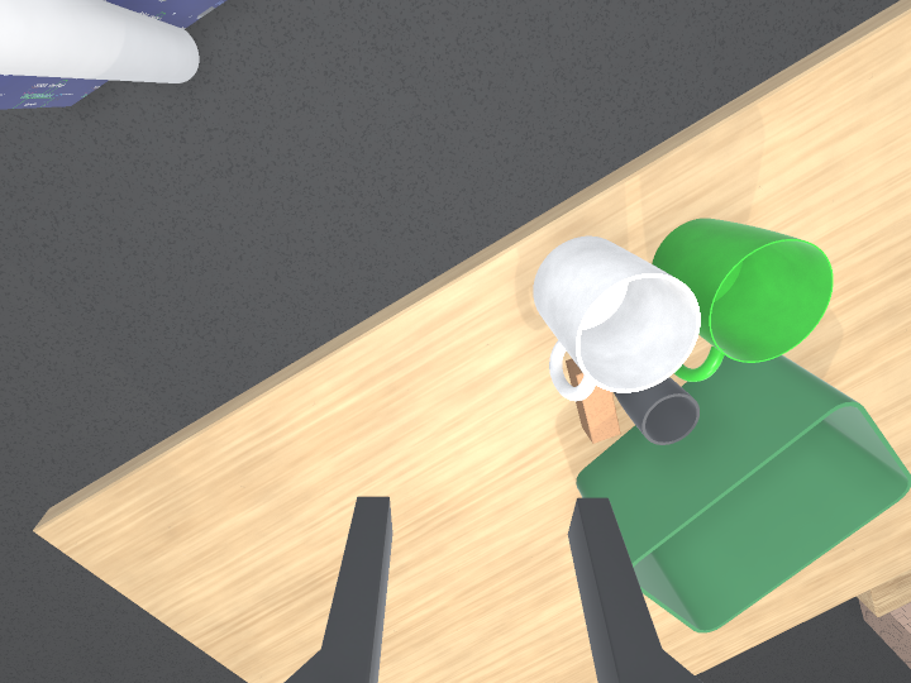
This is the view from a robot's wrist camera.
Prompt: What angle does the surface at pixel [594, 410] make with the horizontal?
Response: 1 degree.

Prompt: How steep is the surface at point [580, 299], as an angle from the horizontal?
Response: 90 degrees.

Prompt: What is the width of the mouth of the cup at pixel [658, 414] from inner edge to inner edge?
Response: 0.042 meters.

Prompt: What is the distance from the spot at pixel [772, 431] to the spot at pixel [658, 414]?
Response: 0.083 meters.

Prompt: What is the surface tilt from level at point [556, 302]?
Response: 89 degrees.

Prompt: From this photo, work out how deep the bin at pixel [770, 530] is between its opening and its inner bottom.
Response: 0.105 meters.

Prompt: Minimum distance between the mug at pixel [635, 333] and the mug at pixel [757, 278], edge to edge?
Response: 0.010 meters.

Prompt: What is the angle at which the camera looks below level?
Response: 63 degrees.

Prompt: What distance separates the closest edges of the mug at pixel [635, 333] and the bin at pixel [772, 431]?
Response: 0.105 meters.

